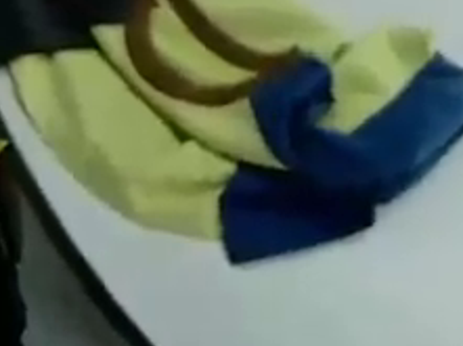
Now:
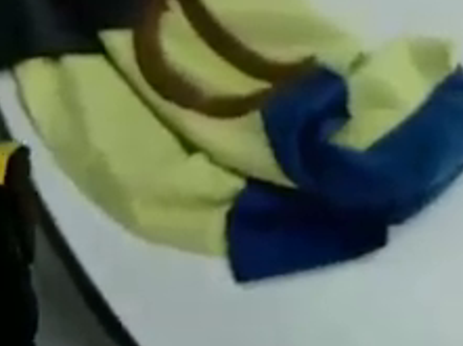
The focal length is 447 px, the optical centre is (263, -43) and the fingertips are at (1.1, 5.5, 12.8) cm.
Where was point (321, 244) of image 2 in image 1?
[311, 224]
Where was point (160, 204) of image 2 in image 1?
[155, 191]
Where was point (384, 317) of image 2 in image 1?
[376, 294]
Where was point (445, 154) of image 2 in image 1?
[426, 135]
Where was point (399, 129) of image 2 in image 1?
[381, 113]
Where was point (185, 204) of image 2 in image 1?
[180, 190]
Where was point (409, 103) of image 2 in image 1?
[390, 88]
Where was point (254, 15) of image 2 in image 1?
[240, 10]
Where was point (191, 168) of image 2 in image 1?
[185, 155]
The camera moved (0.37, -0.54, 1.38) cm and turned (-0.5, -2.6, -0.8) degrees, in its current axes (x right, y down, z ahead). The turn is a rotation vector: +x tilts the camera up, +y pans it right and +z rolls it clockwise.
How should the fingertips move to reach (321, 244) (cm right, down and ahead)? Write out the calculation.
In image 1: (311, 224)
Lens distortion: too large to triangulate
Depth: about 20.2 cm
Right of the camera: about 3.1 cm
Down from the camera: about 15.4 cm
Offset = (right, down, depth) - fingertips = (3.1, 15.4, 20.2) - (1.1, 5.5, 12.8) = (2.0, 9.9, 7.4) cm
Between the fingers? no
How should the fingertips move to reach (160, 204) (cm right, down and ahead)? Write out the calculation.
In image 1: (155, 191)
Lens distortion: too large to triangulate
Depth: about 21.3 cm
Right of the camera: about -5.7 cm
Down from the camera: about 13.5 cm
Offset = (right, down, depth) - fingertips = (-5.7, 13.5, 21.3) - (1.1, 5.5, 12.8) = (-6.8, 8.0, 8.5) cm
Between the fingers? no
